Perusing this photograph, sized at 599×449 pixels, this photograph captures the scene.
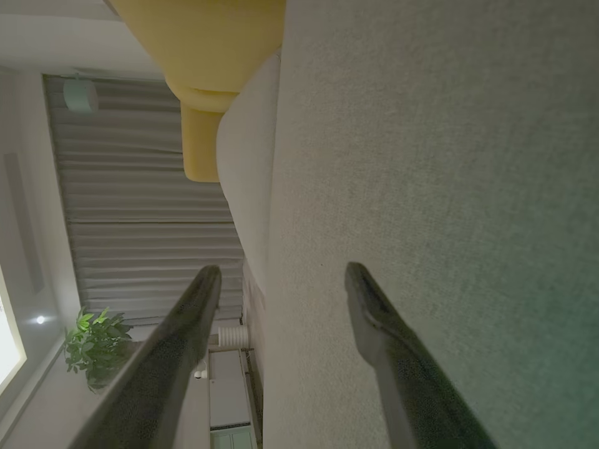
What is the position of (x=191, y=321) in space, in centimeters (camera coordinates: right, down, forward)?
(-2.9, 2.6, 7.9)

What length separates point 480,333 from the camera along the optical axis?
0.110m

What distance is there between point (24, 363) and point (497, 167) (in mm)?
4217

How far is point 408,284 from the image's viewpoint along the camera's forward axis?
143 mm

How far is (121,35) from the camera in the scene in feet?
5.774

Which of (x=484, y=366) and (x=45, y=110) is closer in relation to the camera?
(x=484, y=366)

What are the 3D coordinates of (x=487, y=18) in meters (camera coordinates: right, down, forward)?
(0.063, -0.069, 0.109)

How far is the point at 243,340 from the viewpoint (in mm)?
3451

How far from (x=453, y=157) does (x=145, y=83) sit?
3.929 m

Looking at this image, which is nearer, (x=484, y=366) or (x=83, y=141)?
(x=484, y=366)

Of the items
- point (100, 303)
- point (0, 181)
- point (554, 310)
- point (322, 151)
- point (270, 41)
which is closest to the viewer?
point (554, 310)

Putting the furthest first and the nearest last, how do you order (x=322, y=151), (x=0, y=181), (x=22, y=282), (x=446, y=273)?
(x=22, y=282), (x=0, y=181), (x=322, y=151), (x=446, y=273)

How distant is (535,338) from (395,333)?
0.052 meters

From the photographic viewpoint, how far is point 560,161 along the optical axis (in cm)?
8.7

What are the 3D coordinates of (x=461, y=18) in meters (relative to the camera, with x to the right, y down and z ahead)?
(0.059, -0.075, 0.119)

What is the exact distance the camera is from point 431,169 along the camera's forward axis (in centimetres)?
13.2

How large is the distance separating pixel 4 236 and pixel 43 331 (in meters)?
1.261

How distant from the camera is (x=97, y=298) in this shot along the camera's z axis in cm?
372.8

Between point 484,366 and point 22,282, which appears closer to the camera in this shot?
point 484,366

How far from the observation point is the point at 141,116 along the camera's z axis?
3.377 meters

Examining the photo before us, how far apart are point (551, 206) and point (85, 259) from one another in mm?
4447

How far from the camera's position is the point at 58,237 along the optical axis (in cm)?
338.0

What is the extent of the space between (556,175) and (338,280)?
132mm
